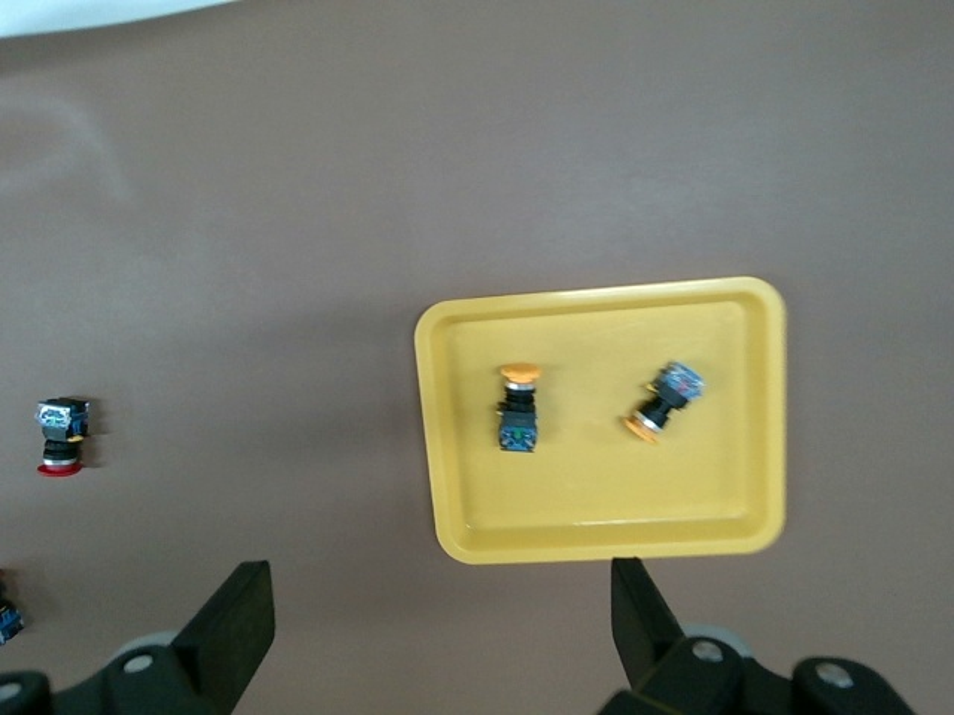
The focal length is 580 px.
Along the gripper's pointing direction, the yellow tray located at (596, 541) lies ahead of the fingertips by 38.5 cm.
The horizontal offset in the image from the tool tip to the yellow tray located at (596, 541) is 12.9 cm right.
